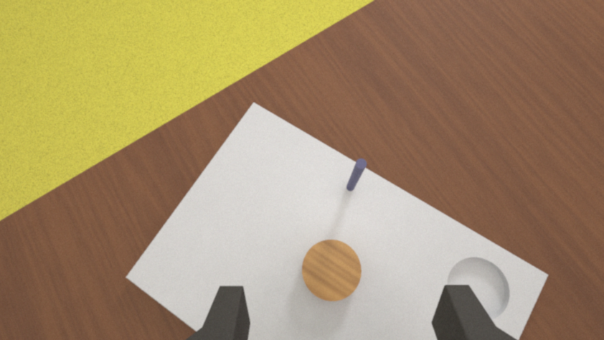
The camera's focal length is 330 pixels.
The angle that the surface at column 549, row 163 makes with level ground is 0°.
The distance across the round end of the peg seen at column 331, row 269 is 3.4 centimeters.
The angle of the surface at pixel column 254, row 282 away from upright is 90°.
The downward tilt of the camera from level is 75°.
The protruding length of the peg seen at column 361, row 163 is 5.3 centimeters.
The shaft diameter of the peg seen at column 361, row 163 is 0.5 centimeters.
